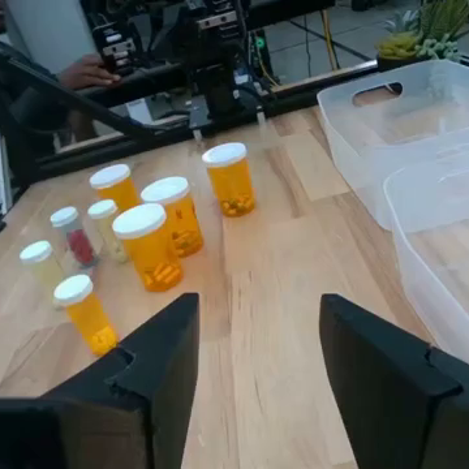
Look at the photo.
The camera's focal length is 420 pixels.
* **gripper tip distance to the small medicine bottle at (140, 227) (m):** 0.247
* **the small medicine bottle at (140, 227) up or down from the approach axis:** down
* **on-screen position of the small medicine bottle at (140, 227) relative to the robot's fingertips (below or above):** above
